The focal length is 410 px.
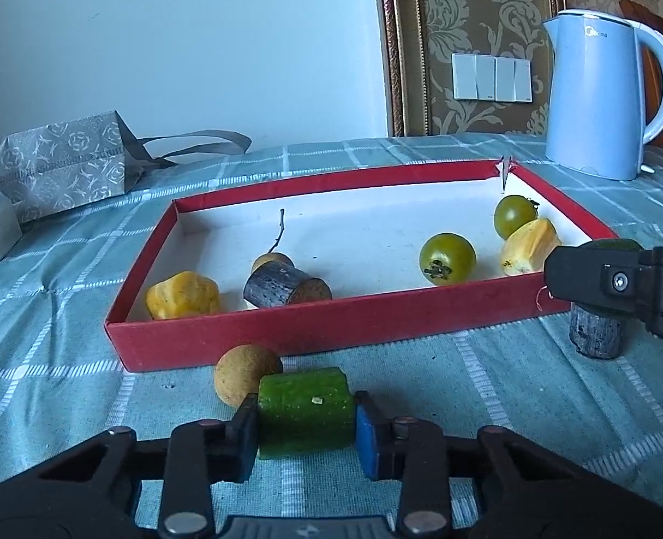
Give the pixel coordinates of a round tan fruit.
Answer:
[247,374]

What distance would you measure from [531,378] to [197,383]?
0.168 m

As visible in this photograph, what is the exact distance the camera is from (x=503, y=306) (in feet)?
0.673

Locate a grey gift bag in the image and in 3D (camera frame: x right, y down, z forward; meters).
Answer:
(55, 159), at (-0.373, -0.161, 0.453)

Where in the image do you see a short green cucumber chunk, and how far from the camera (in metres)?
[305, 407], 0.127 metres

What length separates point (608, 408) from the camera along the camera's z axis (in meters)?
0.154

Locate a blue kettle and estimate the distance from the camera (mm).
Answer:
[594, 94], 428 mm

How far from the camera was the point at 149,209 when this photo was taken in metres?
0.434

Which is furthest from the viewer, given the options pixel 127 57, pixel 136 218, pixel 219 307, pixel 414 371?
pixel 127 57

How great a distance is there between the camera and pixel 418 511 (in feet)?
0.197

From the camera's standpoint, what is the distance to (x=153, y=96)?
0.693 meters

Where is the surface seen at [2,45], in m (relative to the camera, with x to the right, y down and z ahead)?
(-0.689, -0.512, 0.561)

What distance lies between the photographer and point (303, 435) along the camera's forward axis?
125mm

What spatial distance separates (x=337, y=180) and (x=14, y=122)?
78.9 centimetres

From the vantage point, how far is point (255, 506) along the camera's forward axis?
0.435ft

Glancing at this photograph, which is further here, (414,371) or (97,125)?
(97,125)

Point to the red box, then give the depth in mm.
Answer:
(311, 326), 194 mm

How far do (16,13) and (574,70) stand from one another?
1.027m

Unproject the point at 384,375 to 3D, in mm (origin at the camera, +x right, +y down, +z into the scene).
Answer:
(26, 50, 191)

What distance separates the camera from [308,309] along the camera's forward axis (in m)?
0.188

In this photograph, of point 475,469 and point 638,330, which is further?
point 638,330

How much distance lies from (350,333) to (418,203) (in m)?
0.198
